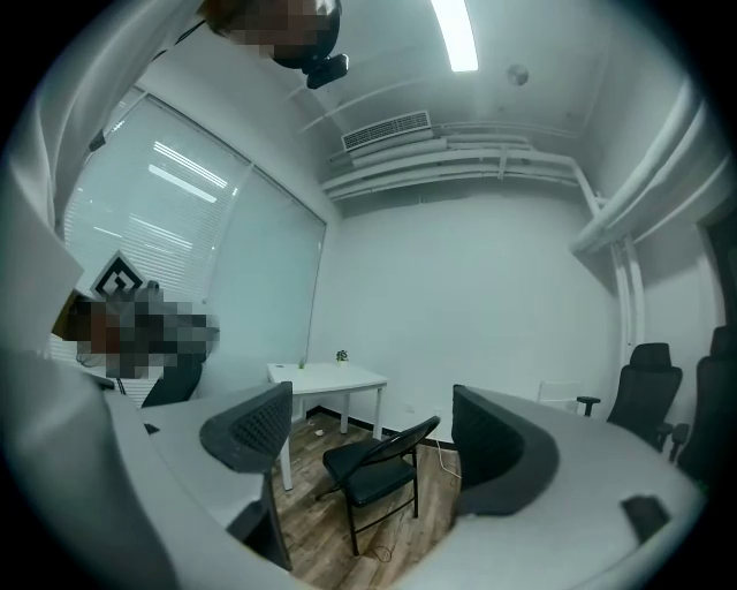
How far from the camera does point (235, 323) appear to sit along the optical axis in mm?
1158

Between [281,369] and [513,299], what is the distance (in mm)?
2070

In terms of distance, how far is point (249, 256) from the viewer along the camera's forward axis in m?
1.248

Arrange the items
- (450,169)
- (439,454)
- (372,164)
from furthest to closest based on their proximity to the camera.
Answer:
(372,164), (450,169), (439,454)

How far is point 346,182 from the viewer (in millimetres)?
1963

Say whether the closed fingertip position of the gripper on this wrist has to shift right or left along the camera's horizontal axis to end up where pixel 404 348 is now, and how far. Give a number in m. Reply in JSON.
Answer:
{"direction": "right", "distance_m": 0.375}

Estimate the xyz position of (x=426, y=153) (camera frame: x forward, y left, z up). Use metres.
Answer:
(1.383, -0.584, 1.476)

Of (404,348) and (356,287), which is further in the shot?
(356,287)

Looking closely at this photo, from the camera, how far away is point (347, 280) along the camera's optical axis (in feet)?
7.061

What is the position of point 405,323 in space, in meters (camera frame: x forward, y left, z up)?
(1.747, -0.385, -0.226)

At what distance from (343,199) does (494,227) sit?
2051mm

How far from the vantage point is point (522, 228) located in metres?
1.391

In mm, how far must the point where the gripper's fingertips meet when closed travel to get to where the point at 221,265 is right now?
1463

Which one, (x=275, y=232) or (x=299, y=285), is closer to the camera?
(x=275, y=232)

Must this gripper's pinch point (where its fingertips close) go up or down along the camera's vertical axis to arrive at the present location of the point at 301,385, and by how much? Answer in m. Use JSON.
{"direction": "down", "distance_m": 0.437}

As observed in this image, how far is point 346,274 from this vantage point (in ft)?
7.150

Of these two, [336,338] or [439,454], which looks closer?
[439,454]

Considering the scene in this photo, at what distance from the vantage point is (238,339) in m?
1.182

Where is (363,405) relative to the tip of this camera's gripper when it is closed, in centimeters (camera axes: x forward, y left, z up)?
(163.9, 4.8, -108.9)

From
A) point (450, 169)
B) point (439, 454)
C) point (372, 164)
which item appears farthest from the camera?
point (372, 164)

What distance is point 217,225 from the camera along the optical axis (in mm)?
973

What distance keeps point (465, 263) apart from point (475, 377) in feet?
3.623

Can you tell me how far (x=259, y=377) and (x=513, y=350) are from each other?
2.282 m

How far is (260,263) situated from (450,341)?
186.1 cm

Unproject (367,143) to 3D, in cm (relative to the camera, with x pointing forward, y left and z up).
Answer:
(139.0, 0.4, 158.4)

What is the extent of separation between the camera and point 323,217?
2.011 m

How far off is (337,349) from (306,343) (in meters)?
0.373
